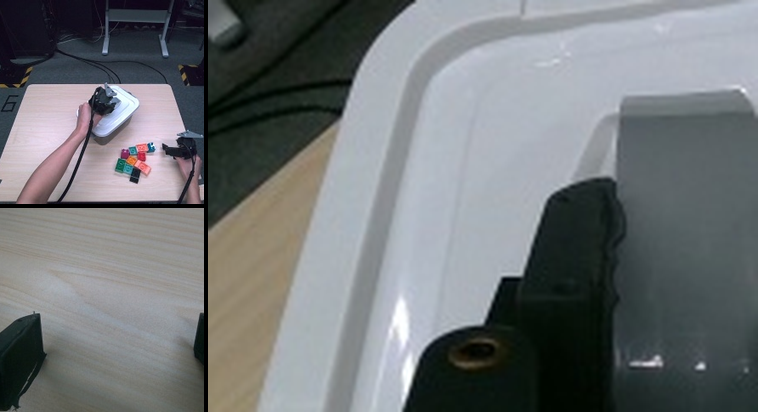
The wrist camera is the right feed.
From this vantage point, how far off is the spot at (282, 252)?
Answer:
0.4 m
distance from the spot at (291, 8) to the spot at (226, 328)?
Answer:
1.4 m
Distance from camera to the spot at (282, 107): does it exceed 3 m? (Y/N)
Answer:
N
